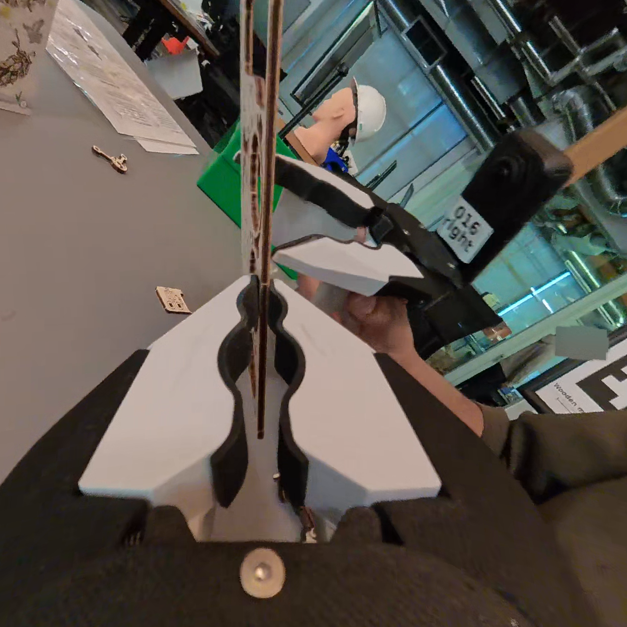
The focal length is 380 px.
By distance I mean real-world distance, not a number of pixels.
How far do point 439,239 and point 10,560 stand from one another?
0.961 ft

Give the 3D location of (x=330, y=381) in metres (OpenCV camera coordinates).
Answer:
(0.003, 0.016, 0.088)

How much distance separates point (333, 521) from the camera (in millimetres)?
73

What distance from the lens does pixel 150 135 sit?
441mm

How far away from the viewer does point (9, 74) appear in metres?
0.229

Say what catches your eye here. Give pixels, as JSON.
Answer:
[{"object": "thin wooden parts sheet", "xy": [259, 108]}]

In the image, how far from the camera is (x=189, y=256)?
1.106 feet

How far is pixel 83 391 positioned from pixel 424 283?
18.9 centimetres

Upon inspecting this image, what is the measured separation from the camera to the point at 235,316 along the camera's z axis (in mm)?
105

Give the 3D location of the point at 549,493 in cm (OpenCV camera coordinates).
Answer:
(21.9, 17.1, 38.8)

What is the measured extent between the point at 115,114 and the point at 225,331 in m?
0.417

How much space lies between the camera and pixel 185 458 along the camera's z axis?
6.6cm

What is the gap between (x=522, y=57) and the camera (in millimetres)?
3977

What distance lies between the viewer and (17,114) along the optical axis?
0.249 metres

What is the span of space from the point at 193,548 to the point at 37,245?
210 mm
